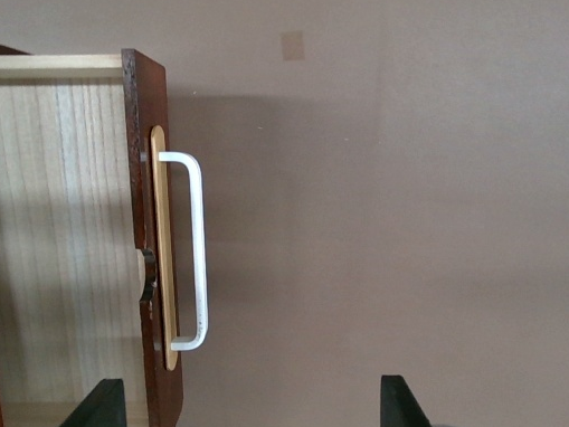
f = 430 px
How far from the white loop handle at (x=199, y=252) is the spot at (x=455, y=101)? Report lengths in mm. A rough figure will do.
316 millimetres
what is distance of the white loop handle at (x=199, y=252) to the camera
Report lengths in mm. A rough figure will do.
344 millimetres
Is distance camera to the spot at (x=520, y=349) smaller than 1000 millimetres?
yes
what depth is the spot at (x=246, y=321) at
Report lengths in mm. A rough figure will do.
529 millimetres
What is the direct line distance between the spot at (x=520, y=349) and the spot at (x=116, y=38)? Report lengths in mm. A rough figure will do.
587 millimetres
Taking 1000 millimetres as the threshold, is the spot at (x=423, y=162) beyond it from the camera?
no
